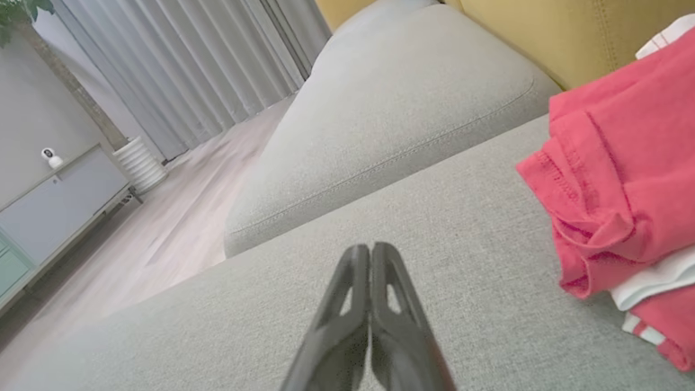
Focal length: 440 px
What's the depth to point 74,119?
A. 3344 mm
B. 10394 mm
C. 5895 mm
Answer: A
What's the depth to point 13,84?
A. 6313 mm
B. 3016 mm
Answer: B
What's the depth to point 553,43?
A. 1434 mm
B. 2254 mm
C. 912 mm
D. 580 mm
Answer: D
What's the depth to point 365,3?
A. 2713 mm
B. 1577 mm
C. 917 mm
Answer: A
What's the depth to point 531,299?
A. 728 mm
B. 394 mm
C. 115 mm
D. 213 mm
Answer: D
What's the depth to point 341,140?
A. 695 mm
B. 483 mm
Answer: A
